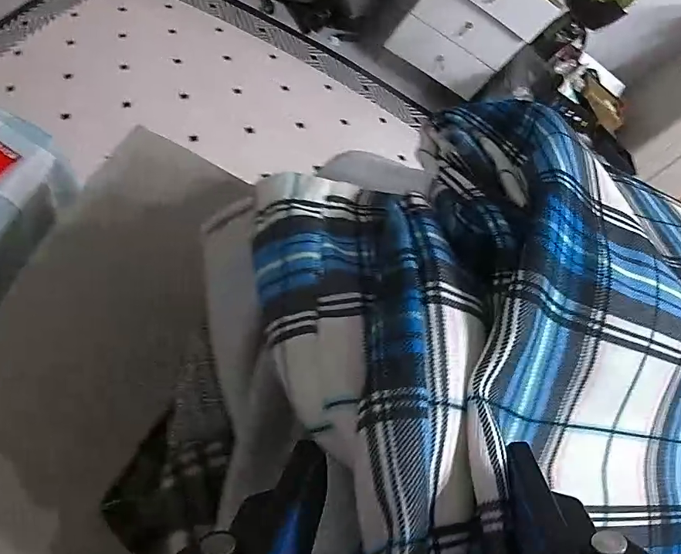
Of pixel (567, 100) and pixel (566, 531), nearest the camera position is pixel (566, 531).
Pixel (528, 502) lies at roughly 8.0 cm from the camera.
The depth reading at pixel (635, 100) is 131.1 cm.
